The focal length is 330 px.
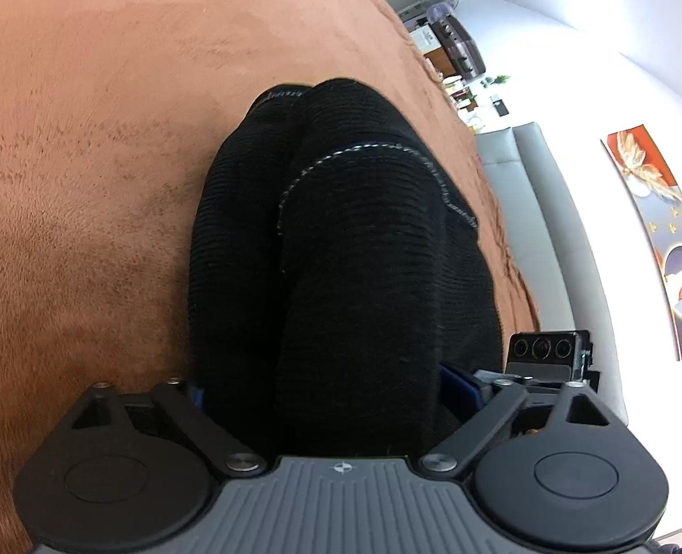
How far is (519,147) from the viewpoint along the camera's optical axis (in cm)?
156.8

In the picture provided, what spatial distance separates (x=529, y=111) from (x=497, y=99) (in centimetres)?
25.5

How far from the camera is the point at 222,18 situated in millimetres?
194

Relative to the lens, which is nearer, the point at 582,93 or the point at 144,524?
the point at 144,524

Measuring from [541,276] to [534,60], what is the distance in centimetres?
180.9

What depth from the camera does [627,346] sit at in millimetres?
1123

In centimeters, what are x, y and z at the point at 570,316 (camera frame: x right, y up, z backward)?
(103.8, -16.9, -124.3)

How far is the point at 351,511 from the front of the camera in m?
0.050

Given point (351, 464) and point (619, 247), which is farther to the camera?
point (619, 247)

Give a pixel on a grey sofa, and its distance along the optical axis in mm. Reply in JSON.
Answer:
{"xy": [532, 202], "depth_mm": 1463}

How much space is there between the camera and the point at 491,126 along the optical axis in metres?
1.842

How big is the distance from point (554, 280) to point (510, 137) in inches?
34.21

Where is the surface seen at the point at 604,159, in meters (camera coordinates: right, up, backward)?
(1.502, 0.696, -1.383)

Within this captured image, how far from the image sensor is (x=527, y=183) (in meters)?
1.501

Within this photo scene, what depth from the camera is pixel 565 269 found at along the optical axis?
1.306 m

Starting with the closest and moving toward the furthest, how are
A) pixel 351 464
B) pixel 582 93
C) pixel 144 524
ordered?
pixel 144 524 → pixel 351 464 → pixel 582 93

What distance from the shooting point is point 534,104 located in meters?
1.722

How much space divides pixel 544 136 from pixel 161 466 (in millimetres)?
2070

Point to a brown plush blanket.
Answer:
(94, 188)
